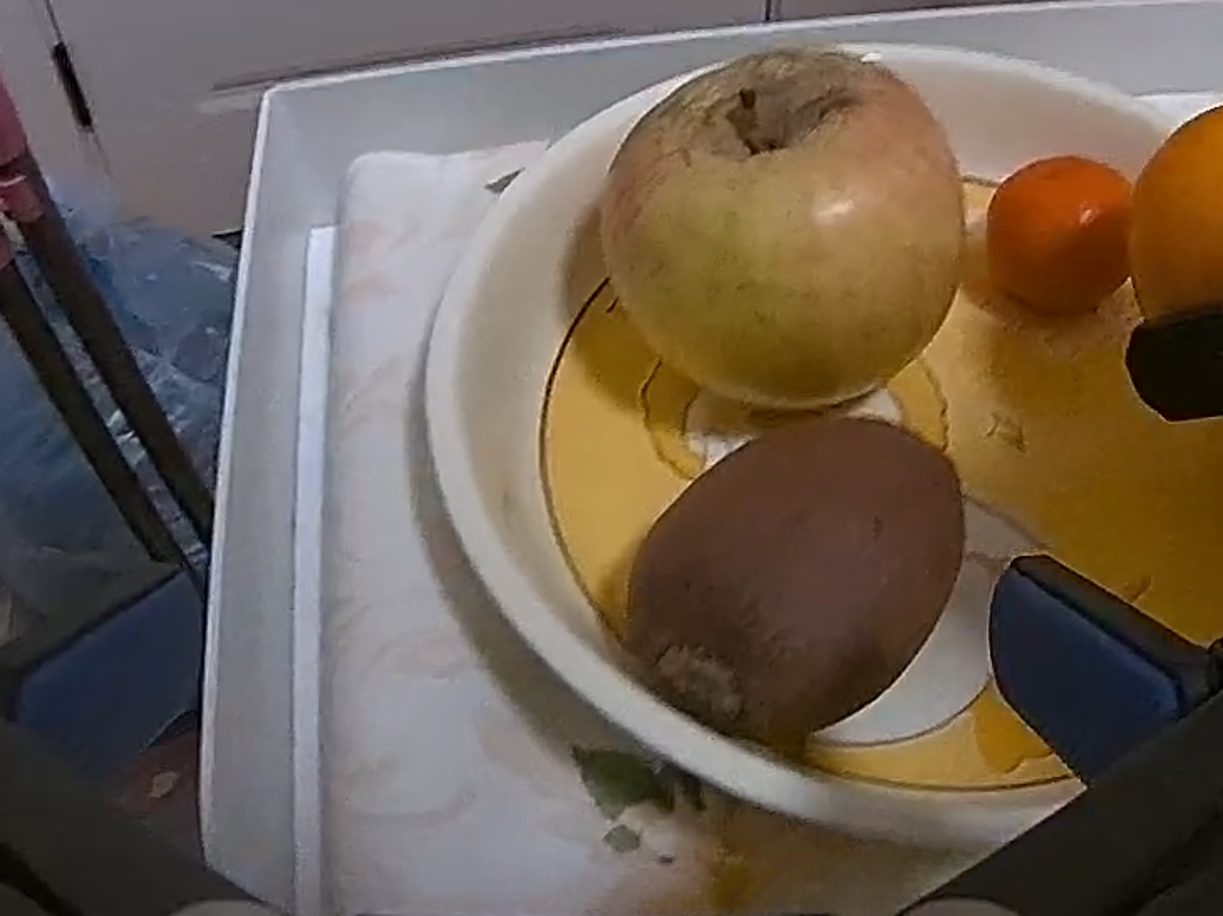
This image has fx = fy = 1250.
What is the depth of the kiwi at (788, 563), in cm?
20.5
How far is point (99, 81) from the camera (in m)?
1.259
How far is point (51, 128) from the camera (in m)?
1.276
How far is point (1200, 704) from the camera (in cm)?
9.2
